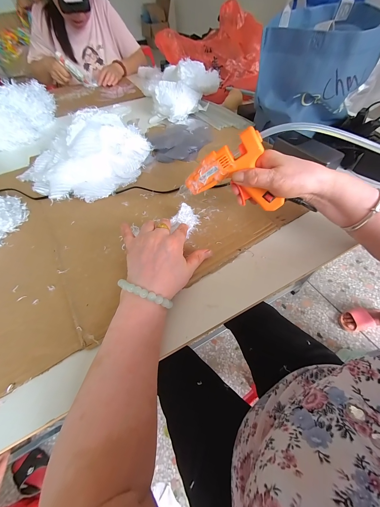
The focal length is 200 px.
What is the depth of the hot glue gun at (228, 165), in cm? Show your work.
Opposite edges: (185, 181), (284, 201)
Real span ≈ 14.1 cm
Span in pixels = √((284 − 185)² + (201 − 181)²) = 101 px
Depth = focal length × real span ÷ span in pixels = 200 × 14.1 ÷ 101 = 27.9 cm
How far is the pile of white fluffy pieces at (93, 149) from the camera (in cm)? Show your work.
Opposite edges: (126, 108), (49, 198)
Real span ≈ 25.2 cm
Span in pixels = √((126 − 49)² + (198 − 108)²) = 118 px
Depth = focal length × real span ÷ span in pixels = 200 × 25.2 ÷ 118 = 42.7 cm
